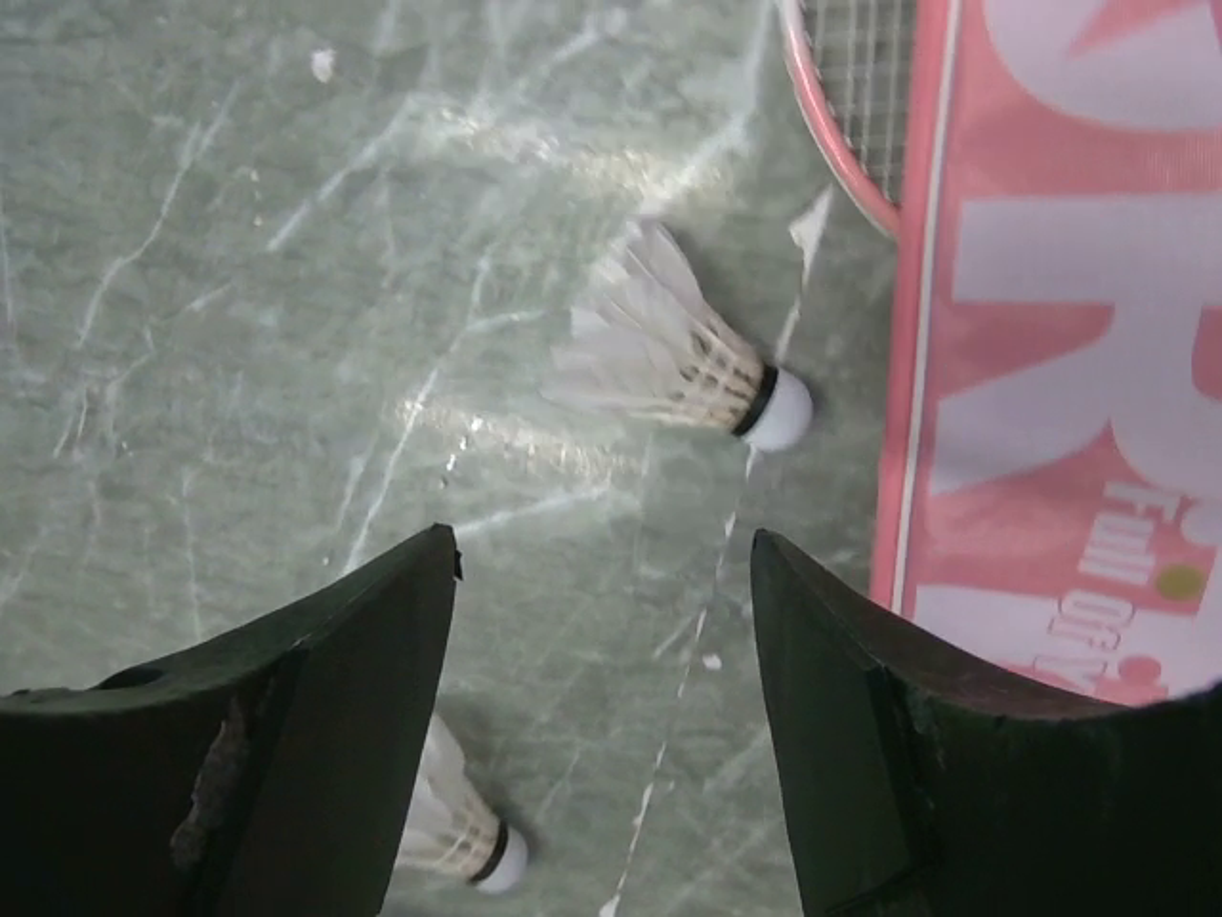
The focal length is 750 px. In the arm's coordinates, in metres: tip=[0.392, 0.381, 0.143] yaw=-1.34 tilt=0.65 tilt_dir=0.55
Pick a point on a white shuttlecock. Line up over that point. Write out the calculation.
White shuttlecock: pixel (652, 354)
Going straight down, the gripper lands at: (694, 418)
Offset right in the picture ≈ -0.006 m
Offset up in the picture ≈ 0.029 m
Picture right, in the arm's axes = (cos(yaw), sin(yaw)) = (cos(-1.34), sin(-1.34)) = (0.229, -0.973)
Picture up, in the arm's axes = (-sin(yaw), cos(yaw)) = (0.973, 0.229)
Move = offset right · picture right + offset up · picture up = -0.006 · (0.229, -0.973) + 0.029 · (0.973, 0.229) = (0.027, 0.012) m
Goal = tip + move = (0.392, 0.381) + (0.027, 0.012) = (0.419, 0.393) m
Length of the move = √(0.027² + 0.012²) = 0.030 m
Lined up to begin with (within 0.02 m)? 0.030 ≥ 0.02, so no
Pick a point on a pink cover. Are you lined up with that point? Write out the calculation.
Pink cover: pixel (1051, 495)
Going straight down, the gripper lands at: (694, 418)
Offset right in the picture ≈ 0.109 m
Offset up in the picture ≈ -0.011 m
Picture right, in the arm's axes = (cos(yaw), sin(yaw)) = (cos(-1.34), sin(-1.34)) = (0.229, -0.973)
Picture up, in the arm's axes = (-sin(yaw), cos(yaw)) = (0.973, 0.229)
Move = offset right · picture right + offset up · picture up = 0.109 · (0.229, -0.973) + (-0.011) · (0.973, 0.229) = (0.014, -0.109) m
Goal = tip + move = (0.392, 0.381) + (0.014, -0.109) = (0.406, 0.272) m
Length of the move = √(0.014² + (-0.109)²) = 0.110 m
Lined up (within 0.02 m)? 0.110 ≥ 0.02, so no
